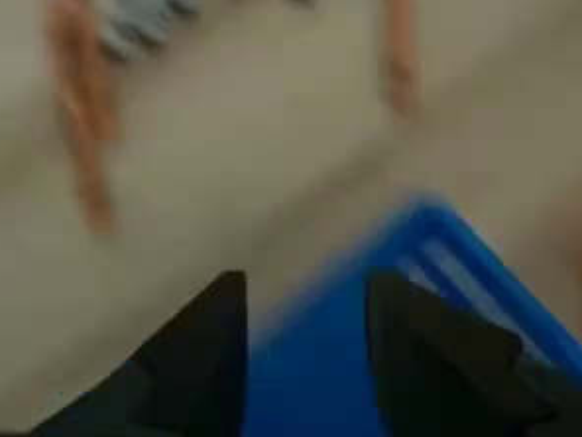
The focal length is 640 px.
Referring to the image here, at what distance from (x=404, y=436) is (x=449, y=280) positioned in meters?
0.106

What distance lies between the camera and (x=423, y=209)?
0.183 meters

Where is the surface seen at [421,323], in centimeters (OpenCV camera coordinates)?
(1.6, 1.3, 8.1)

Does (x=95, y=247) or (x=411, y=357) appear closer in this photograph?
(x=411, y=357)

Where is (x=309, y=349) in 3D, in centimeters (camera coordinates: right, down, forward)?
(0.6, 4.6, 22.8)

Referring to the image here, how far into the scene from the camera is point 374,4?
0.818 ft

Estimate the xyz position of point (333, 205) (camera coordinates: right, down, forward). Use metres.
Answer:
(0.015, -0.005, 0.239)

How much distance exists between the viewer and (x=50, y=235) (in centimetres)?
22.9

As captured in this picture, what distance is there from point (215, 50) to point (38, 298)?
0.372 feet

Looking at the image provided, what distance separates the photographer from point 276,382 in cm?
22.3

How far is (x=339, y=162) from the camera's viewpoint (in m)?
0.241

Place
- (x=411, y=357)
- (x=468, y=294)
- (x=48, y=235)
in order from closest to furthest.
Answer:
(x=411, y=357), (x=468, y=294), (x=48, y=235)

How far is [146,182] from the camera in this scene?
0.769ft

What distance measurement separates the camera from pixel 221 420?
7.0 centimetres

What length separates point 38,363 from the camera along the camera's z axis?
224 millimetres

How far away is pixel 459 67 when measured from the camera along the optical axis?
0.818 feet

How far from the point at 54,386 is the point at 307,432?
90 mm

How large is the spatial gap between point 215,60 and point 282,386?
124 millimetres

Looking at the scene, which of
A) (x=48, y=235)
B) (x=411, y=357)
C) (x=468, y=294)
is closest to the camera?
(x=411, y=357)

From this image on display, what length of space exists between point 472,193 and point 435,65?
5.2 cm

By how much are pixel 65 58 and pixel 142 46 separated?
0.029 m

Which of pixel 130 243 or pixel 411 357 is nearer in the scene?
pixel 411 357

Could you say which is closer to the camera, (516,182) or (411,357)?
(411,357)
